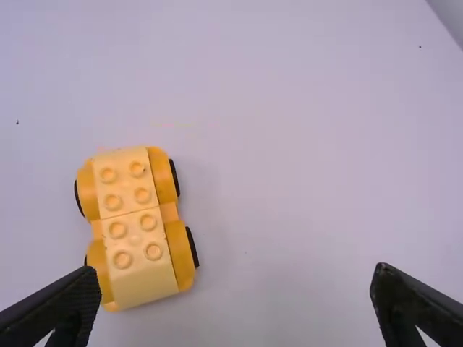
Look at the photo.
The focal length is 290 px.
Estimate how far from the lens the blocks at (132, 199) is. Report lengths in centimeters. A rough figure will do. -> About 16 centimeters.
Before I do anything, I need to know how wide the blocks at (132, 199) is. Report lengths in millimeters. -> About 52 millimeters.
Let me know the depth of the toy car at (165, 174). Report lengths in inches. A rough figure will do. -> About 7 inches.
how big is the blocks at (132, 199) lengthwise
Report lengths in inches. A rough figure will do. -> About 4 inches.
